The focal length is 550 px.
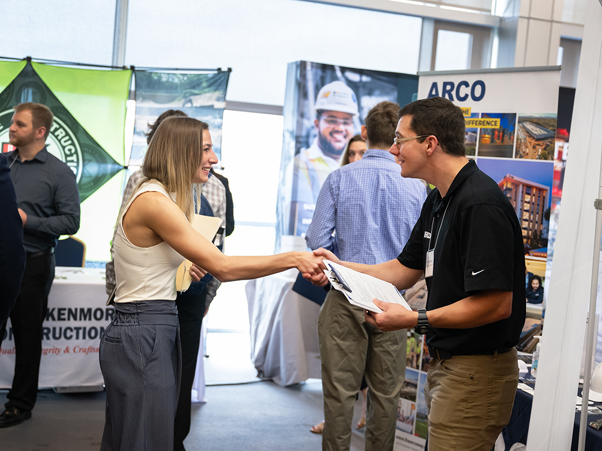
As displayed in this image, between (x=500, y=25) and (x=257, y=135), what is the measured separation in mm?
2773

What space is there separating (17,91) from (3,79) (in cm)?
13

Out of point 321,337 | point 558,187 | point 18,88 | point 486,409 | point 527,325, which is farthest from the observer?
point 558,187

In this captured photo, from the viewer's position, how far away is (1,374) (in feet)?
12.2

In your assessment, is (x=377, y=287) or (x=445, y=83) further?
(x=445, y=83)

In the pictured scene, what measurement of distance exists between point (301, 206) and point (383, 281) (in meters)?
2.83

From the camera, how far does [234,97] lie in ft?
17.8

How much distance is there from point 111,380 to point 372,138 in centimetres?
171

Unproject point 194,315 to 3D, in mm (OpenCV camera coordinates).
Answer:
(-528, 449, 2730)

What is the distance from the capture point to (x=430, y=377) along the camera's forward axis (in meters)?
1.73

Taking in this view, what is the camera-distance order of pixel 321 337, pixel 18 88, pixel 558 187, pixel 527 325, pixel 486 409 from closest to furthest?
pixel 486 409 → pixel 321 337 → pixel 527 325 → pixel 18 88 → pixel 558 187

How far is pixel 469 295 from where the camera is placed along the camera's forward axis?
1.58m

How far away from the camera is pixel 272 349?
446 cm

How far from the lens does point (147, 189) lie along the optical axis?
172 centimetres

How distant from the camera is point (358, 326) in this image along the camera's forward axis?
8.50 ft

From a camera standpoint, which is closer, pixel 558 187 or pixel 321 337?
pixel 321 337

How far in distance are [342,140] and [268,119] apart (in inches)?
44.1

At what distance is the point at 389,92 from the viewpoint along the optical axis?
16.4ft

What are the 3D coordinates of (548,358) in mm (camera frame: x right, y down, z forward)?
(641, 344, 1413)

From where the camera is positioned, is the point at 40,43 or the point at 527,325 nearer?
the point at 527,325

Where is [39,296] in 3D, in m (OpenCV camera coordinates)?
(-1.62, 0.44, 3.44)

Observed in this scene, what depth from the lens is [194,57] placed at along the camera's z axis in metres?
5.28

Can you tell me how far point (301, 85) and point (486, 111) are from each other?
1.95m
